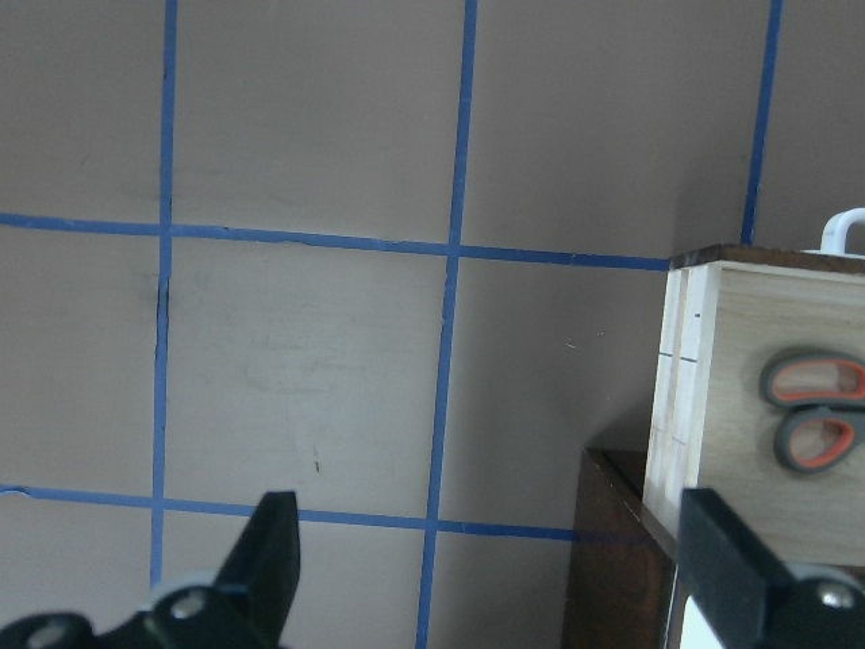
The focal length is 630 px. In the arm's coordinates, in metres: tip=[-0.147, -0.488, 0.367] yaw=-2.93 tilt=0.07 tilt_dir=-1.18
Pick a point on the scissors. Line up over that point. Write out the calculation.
Scissors: at (818, 386)
Where the gripper would land: (457, 379)
Offset right in the picture ≈ 0.229 m
Offset up in the picture ≈ 0.008 m
Picture right, in the arm's axes = (cos(yaw), sin(yaw)) = (cos(-2.93), sin(-2.93)) = (-0.978, -0.210)
Picture up, in the arm's axes = (-sin(yaw), cos(yaw)) = (0.210, -0.978)
Move = offset right · picture right + offset up · picture up = 0.229 · (-0.978, -0.210) + 0.008 · (0.210, -0.978) = (-0.222, -0.056) m
Target = tip + move = (-0.147, -0.488) + (-0.222, -0.056) = (-0.369, -0.544) m
Distance to move = √((-0.222)² + (-0.056)²) = 0.229 m
Already lined up (within 0.02 m)? 0.229 ≥ 0.02, so no
